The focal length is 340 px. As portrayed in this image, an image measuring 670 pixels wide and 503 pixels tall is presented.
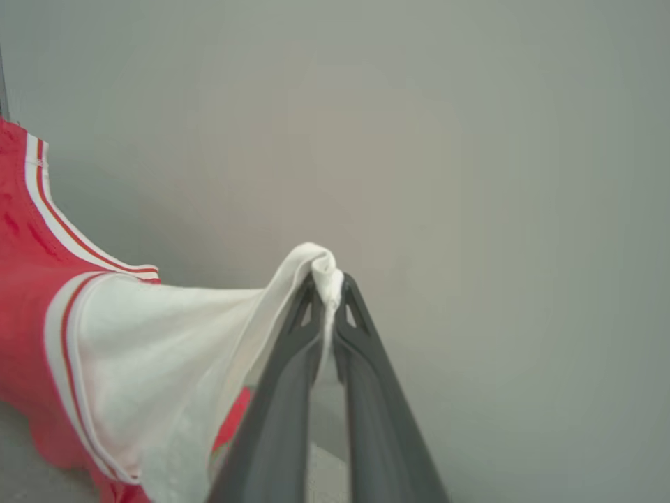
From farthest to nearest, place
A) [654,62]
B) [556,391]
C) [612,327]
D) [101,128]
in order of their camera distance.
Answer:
[101,128] > [556,391] > [612,327] > [654,62]

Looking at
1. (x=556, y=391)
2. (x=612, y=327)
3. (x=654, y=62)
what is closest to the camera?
(x=654, y=62)

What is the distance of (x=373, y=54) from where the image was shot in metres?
0.298

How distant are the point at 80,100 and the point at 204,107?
0.221 m

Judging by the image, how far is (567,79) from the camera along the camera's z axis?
0.857 feet

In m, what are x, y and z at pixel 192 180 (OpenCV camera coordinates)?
(-0.181, -0.089, 0.421)

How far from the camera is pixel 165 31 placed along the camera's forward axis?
354mm

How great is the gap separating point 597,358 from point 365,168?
0.924 ft

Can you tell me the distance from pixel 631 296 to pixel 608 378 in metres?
0.090

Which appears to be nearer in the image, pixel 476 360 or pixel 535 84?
pixel 535 84

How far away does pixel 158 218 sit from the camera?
1.553 feet

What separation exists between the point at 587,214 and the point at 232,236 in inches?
14.45

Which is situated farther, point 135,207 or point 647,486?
point 135,207

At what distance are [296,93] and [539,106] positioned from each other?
0.688 ft

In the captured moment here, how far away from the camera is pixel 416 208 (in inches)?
13.11

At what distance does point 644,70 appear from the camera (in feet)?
0.790

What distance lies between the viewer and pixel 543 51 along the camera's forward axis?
0.850 feet

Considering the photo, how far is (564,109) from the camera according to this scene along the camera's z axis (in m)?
0.269

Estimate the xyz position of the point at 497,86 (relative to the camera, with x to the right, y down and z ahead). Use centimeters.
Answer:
(13.0, -13.1, 27.8)

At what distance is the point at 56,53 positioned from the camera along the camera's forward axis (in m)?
0.424

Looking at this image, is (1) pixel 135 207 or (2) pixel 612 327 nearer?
(2) pixel 612 327

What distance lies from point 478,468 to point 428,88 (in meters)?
0.447

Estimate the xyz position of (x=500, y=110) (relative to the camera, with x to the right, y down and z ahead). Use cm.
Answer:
(13.4, -11.4, 28.3)
